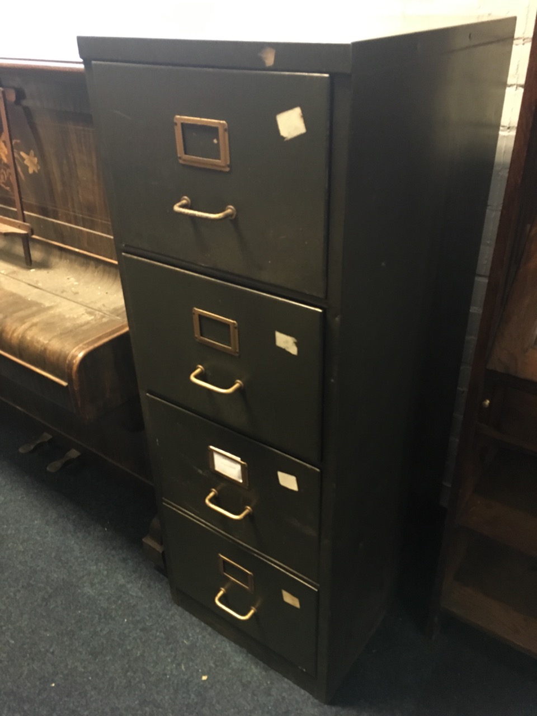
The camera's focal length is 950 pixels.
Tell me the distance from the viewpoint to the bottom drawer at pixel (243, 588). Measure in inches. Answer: 77.8 inches
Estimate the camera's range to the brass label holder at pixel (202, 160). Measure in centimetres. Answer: 147.8 centimetres
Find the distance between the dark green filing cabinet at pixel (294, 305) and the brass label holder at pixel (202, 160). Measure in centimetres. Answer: 26.9 centimetres
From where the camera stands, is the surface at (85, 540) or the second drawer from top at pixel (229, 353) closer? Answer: The second drawer from top at pixel (229, 353)
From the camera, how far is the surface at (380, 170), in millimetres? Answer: 1428 millimetres
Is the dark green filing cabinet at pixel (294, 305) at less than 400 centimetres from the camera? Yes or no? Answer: Yes
